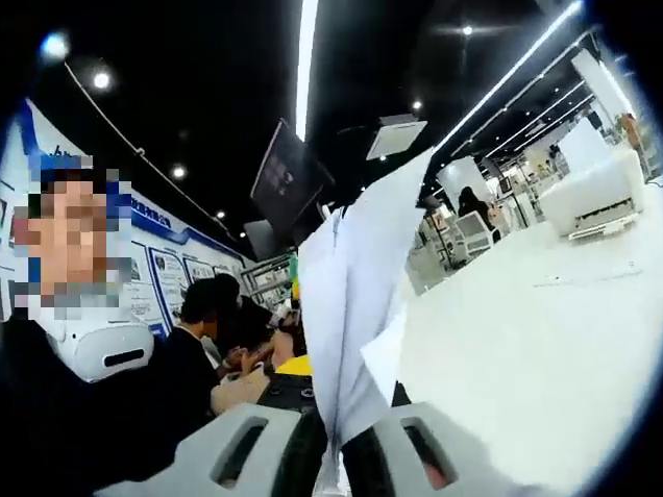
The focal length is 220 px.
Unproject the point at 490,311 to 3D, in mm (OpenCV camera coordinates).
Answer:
(326, 127, 349)

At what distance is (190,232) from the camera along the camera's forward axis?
2.893 m

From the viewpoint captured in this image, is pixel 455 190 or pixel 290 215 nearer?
pixel 290 215

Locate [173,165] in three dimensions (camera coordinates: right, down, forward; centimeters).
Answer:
(-199.5, -106.4, 209.5)

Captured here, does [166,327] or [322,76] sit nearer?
[166,327]

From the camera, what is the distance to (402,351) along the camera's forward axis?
1.303 ft

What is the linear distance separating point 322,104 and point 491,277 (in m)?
2.665

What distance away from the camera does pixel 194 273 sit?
2537mm

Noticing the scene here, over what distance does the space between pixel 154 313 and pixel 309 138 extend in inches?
113.10

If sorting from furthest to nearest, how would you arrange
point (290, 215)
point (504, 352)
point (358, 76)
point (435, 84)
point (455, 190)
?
point (455, 190), point (435, 84), point (358, 76), point (290, 215), point (504, 352)

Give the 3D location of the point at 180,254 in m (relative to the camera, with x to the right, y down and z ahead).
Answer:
(-1.923, 0.072, 2.323)

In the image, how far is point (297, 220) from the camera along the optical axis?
104.4cm

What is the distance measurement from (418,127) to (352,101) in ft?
3.928

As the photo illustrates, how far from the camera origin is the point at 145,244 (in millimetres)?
1582

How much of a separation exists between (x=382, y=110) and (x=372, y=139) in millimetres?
481

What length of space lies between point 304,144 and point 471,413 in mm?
859

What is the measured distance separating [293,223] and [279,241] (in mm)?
751

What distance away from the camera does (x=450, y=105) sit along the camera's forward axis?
2.847 m

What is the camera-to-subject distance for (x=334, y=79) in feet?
6.384

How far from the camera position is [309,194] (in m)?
0.873

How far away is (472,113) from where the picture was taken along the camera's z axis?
2.899 meters

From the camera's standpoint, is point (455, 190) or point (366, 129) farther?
point (455, 190)

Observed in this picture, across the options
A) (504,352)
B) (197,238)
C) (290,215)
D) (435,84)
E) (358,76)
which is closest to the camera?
(504,352)
